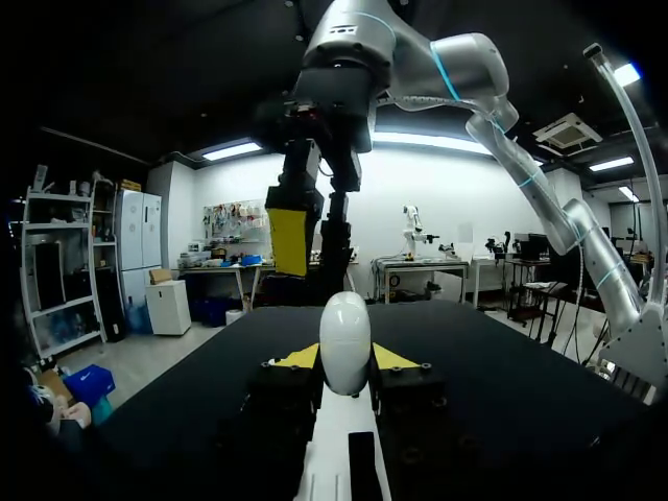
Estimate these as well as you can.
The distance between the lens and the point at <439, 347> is 0.38 m.
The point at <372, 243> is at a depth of 3.11 m.
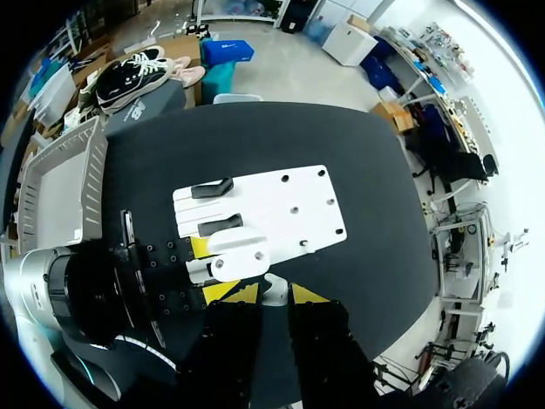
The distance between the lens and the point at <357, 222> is 0.37 m.
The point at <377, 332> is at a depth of 0.32 m.
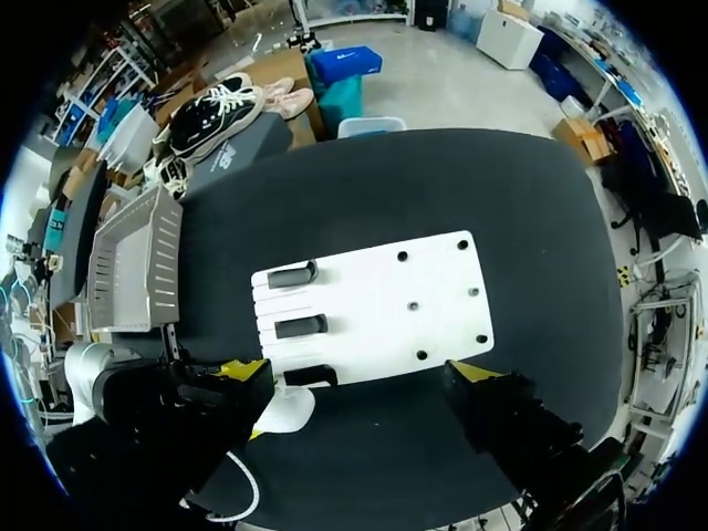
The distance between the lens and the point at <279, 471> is 0.26 m.
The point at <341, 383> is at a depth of 0.27 m.
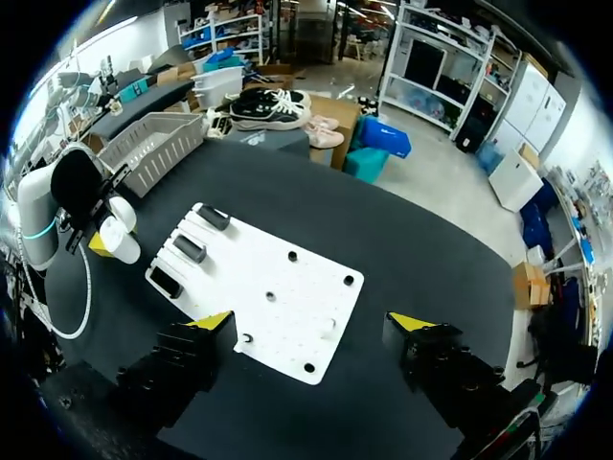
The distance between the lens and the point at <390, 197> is 0.35 m.
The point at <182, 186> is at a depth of 0.34 m.
